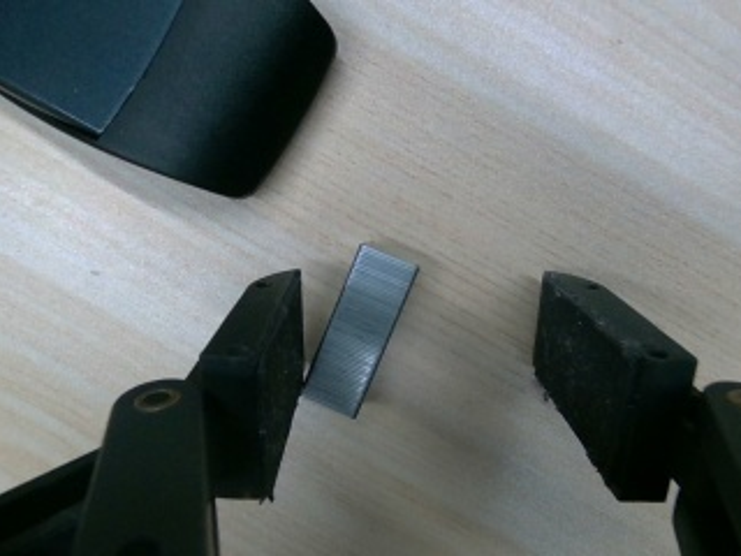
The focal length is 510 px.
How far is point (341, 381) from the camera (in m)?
0.095
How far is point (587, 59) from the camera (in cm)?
10.3
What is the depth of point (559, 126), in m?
0.104
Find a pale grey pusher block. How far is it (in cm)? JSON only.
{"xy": [378, 283], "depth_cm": 9.8}
